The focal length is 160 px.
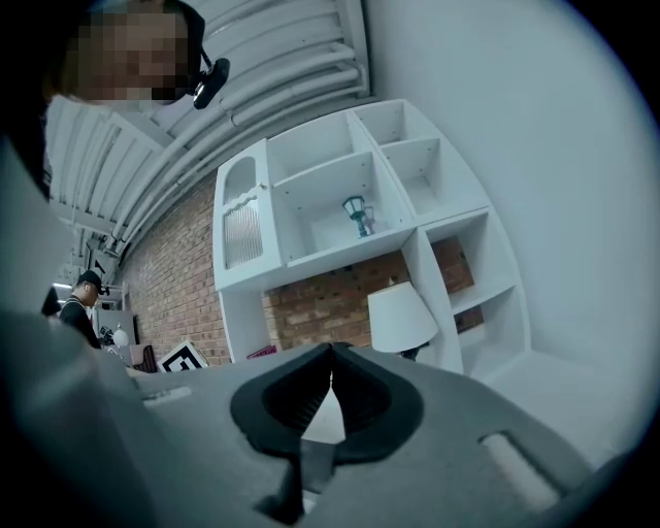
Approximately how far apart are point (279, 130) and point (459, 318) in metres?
1.820

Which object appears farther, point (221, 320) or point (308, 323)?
point (221, 320)

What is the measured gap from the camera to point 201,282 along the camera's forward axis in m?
0.925

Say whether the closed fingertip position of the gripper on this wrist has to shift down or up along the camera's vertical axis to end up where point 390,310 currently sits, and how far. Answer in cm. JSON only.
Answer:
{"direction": "down", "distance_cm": 8.6}

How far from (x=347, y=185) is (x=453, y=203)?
46.3 centimetres

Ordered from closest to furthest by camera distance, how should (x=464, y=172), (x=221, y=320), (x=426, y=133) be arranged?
(x=464, y=172)
(x=426, y=133)
(x=221, y=320)

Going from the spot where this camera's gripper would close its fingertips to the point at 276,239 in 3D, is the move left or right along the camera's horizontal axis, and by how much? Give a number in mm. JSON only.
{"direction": "left", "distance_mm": 165}

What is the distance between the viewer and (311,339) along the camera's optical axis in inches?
28.07

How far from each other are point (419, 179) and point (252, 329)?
41.56 inches

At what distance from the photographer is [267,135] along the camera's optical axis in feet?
3.632

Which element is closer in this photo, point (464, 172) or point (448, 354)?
point (448, 354)

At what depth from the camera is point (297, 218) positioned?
74.3cm

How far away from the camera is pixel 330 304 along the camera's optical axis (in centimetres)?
72.9

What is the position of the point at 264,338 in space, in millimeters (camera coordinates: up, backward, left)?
(-357, -646, 312)

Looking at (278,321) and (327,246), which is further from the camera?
(278,321)

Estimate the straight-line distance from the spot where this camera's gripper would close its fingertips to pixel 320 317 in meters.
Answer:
0.659

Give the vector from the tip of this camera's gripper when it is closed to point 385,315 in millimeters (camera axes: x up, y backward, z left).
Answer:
(-100, -314, -159)

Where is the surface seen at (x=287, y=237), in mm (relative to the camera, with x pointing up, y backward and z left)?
(87, -547, 161)

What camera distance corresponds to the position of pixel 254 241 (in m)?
0.500

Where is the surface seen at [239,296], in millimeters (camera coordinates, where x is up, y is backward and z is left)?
(-146, -593, 388)

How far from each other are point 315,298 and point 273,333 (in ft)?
0.987

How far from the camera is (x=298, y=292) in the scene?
30.35 inches

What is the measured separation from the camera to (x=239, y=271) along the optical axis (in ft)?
1.575

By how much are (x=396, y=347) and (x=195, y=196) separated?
6.265ft

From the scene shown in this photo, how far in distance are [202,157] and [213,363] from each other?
1.777 metres

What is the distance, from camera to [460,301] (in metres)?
0.394

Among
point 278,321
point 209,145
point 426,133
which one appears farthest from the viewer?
point 209,145
